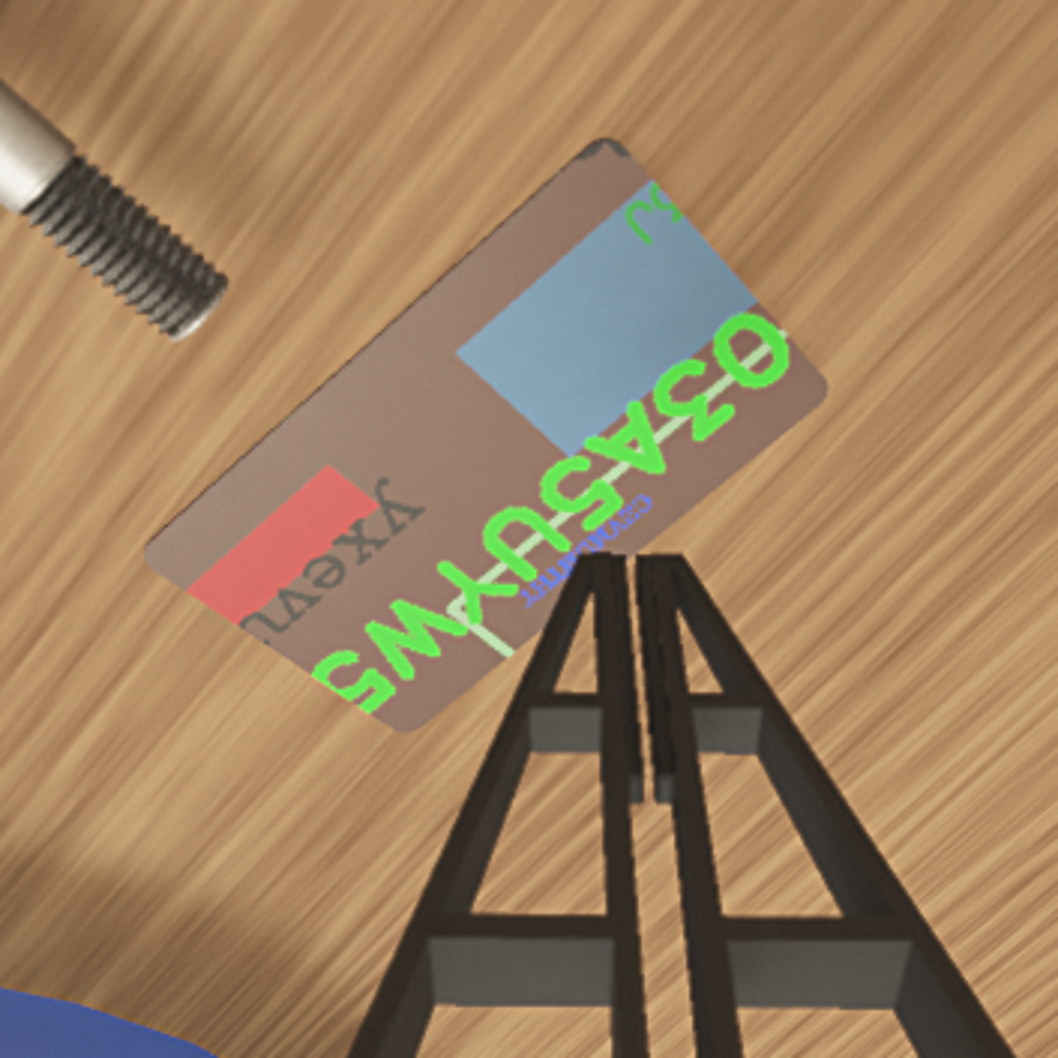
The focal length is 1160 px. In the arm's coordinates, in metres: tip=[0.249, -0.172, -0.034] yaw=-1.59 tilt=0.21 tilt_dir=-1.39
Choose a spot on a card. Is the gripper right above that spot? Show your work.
Card: at (496, 445)
Going straight down, the gripper lands at: (587, 464)
Error right in the image ≈ -0.013 m
Error up in the image ≈ 0.005 m
Image right, in the arm's axes = (cos(yaw), sin(yaw)) = (cos(-1.59), sin(-1.59)) = (-0.019, -1.000)
Image up, in the arm's axes = (-sin(yaw), cos(yaw)) = (1.000, -0.019)
Move = error right × image right + error up × image up = -0.013 × (-0.019, -1.000) + 0.005 × (1.000, -0.019) = (0.005, 0.013) m
New position = tip + move = (0.249, -0.172) + (0.005, 0.013) = (0.254, -0.159) m
Distance to move = √(0.005² + 0.013²) = 0.014 m
Lined up (within 0.02 m)? 0.014 < 0.02, so yes
